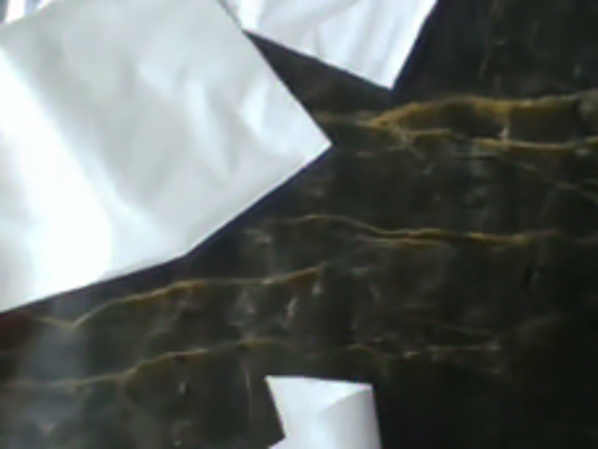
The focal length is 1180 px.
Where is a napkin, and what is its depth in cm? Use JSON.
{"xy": [108, 124], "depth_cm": 38.2}
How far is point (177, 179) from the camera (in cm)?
39.0
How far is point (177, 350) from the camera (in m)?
0.398
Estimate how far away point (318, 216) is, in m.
0.404
